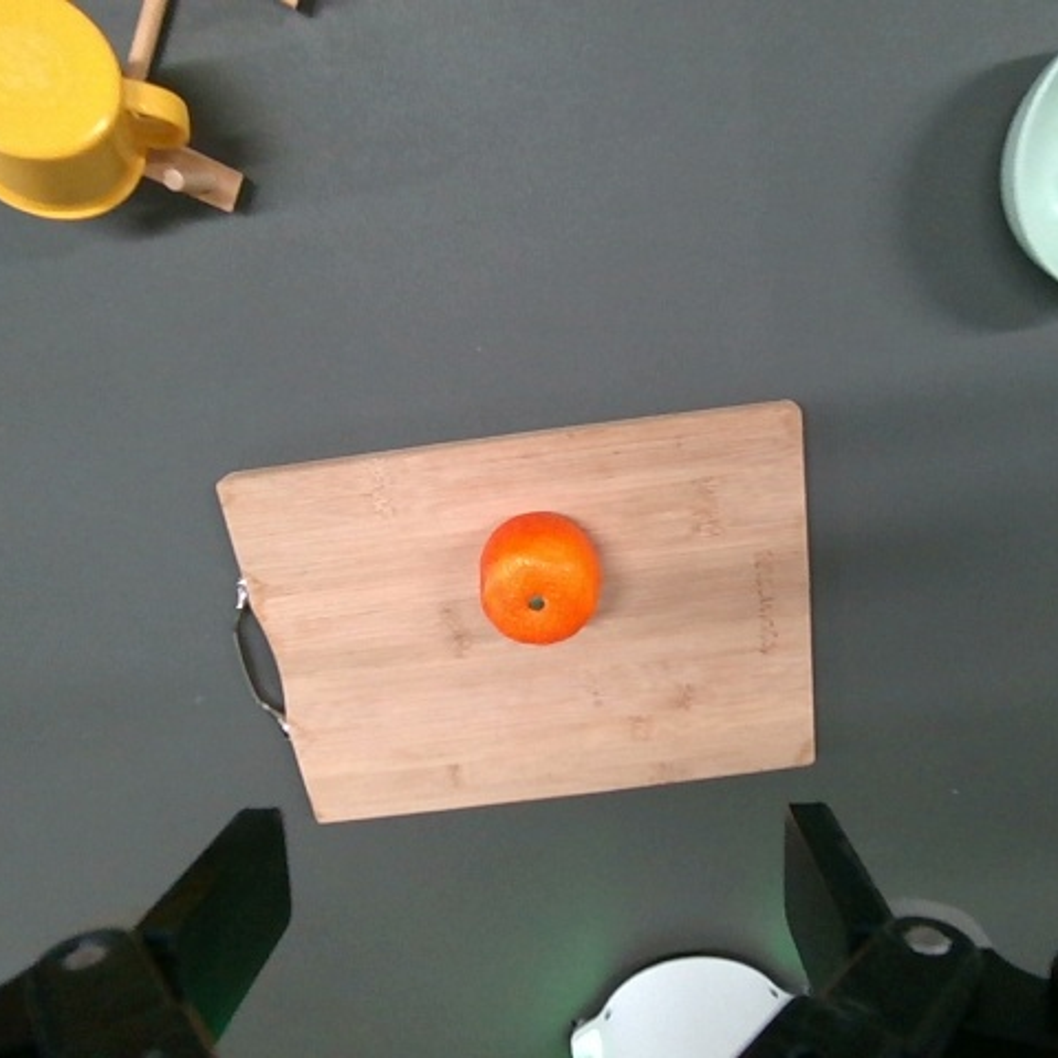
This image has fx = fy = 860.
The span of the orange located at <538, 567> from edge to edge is 6 cm.
